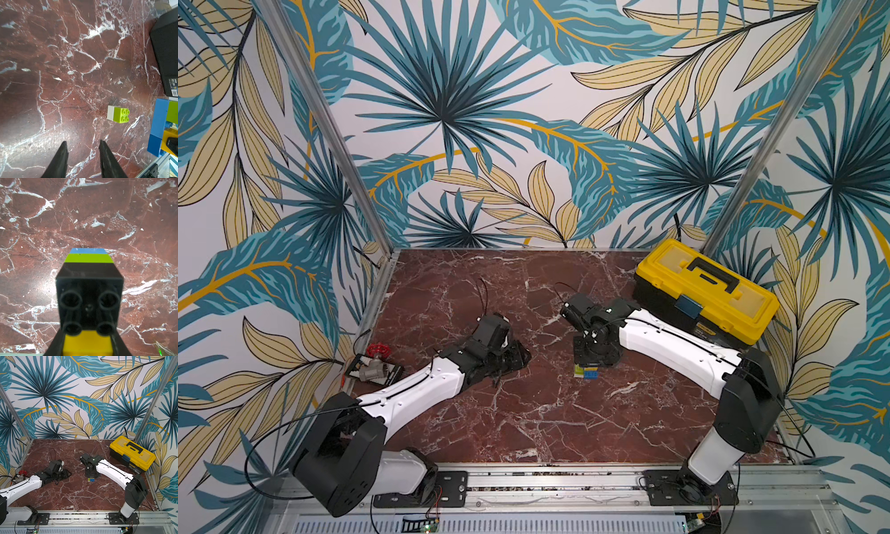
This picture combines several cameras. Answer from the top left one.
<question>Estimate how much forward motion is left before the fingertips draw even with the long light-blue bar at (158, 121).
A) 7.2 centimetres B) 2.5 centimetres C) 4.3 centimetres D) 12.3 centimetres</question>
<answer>A</answer>
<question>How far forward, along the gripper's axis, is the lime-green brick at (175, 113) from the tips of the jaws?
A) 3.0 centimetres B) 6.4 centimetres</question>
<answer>B</answer>
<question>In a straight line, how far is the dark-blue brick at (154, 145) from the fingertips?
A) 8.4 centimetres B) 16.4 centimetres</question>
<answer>B</answer>
